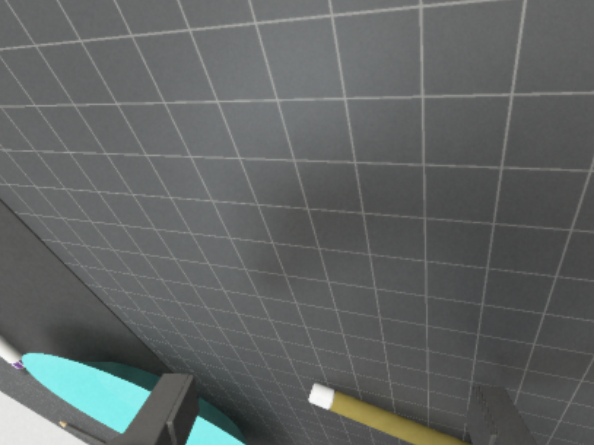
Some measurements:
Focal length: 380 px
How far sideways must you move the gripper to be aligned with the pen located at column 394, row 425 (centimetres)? right: 2.9 centimetres
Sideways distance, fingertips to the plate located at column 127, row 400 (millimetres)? left: 196 millimetres
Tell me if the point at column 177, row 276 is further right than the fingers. no
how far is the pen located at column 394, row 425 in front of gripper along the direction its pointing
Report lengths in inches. 1.3 inches
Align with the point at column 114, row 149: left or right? left
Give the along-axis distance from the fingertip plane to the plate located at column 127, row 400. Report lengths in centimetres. 15.0 centimetres
